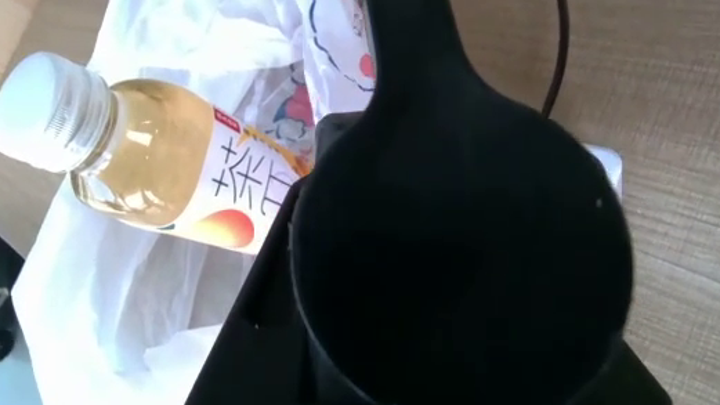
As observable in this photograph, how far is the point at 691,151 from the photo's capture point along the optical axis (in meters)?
0.222

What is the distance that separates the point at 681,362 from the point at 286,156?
0.208 meters

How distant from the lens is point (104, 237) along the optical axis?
13.49 inches

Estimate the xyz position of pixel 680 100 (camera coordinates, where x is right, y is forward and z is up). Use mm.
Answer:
(163, 231, 52)

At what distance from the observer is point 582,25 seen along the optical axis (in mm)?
265

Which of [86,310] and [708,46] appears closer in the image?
[708,46]

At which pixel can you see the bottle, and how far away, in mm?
[147, 137], 179 mm

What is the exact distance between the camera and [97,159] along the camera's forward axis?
169 mm

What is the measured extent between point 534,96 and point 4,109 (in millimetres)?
253

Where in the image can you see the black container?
(465,241)

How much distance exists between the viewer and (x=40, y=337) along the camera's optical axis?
27.3cm

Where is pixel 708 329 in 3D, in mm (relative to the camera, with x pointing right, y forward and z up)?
(153, 197, -56)

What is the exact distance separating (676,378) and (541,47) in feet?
0.617

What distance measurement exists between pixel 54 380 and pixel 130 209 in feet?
0.484

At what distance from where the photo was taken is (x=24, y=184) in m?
0.475

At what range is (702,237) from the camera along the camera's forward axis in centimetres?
20.9

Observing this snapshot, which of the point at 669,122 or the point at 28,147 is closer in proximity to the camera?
the point at 28,147

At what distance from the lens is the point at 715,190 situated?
0.697 ft

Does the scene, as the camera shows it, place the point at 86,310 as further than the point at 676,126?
Yes
